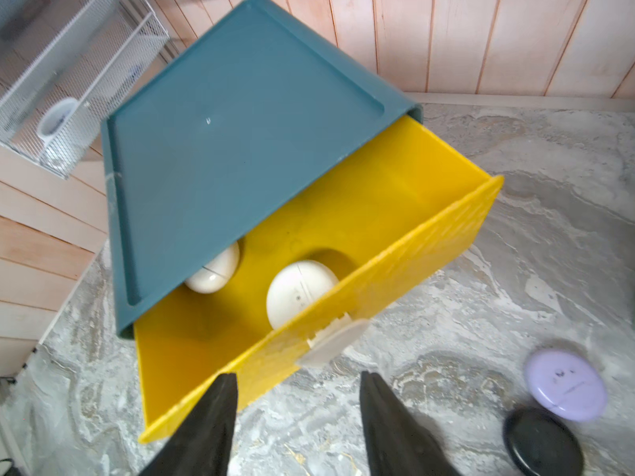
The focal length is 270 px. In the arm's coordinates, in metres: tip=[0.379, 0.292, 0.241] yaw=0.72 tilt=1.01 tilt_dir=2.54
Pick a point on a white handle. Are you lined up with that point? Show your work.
White handle: pixel (333, 344)
Where the gripper would land, going straight down: (380, 389)
Offset right in the picture: about 0.001 m
Offset up in the picture: about 0.019 m
Picture right, in the arm's axes = (cos(yaw), sin(yaw)) = (cos(0.72), sin(0.72)) = (0.752, 0.659)
Picture up, in the arm's axes = (-sin(yaw), cos(yaw)) = (-0.659, 0.752)
Move = offset right * picture right + offset up * picture up = 0.001 * (0.752, 0.659) + 0.019 * (-0.659, 0.752) = (-0.012, 0.015) m
Target = tip + move = (0.379, 0.292) + (-0.012, 0.015) = (0.367, 0.307) m
Distance to move = sqrt((-0.012)^2 + 0.015^2) = 0.019 m
Lined up (within 0.02 m)? 0.019 < 0.02, so yes
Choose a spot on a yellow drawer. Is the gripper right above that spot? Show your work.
Yellow drawer: pixel (428, 246)
Where the gripper would land, going straight down: (380, 389)
Offset right in the picture: about 0.053 m
Offset up in the picture: about 0.053 m
Picture right, in the arm's axes = (cos(yaw), sin(yaw)) = (cos(0.72), sin(0.72)) = (0.752, 0.659)
Picture up, in the arm's axes = (-sin(yaw), cos(yaw)) = (-0.659, 0.752)
Move = offset right * picture right + offset up * picture up = 0.053 * (0.752, 0.659) + 0.053 * (-0.659, 0.752) = (0.005, 0.075) m
Target = tip + move = (0.379, 0.292) + (0.005, 0.075) = (0.384, 0.367) m
Distance to move = sqrt(0.005^2 + 0.075^2) = 0.075 m
Lined up (within 0.02 m)? 0.075 >= 0.02, so no
